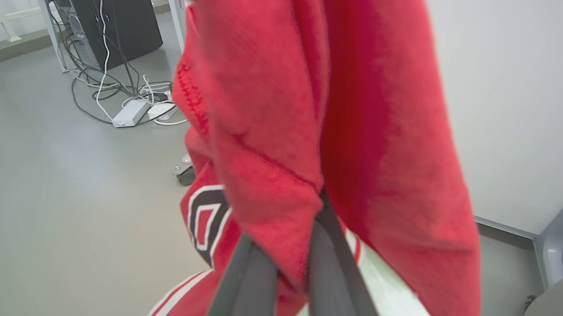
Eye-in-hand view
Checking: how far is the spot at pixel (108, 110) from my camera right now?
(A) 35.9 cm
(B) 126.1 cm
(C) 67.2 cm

(B)

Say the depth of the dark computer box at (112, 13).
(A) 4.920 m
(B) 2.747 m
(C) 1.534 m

(C)

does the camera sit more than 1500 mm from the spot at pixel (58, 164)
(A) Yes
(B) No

(B)

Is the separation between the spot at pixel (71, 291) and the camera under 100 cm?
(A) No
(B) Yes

(B)

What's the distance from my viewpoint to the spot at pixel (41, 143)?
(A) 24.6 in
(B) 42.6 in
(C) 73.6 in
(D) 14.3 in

(B)

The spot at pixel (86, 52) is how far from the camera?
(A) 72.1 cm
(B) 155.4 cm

(B)

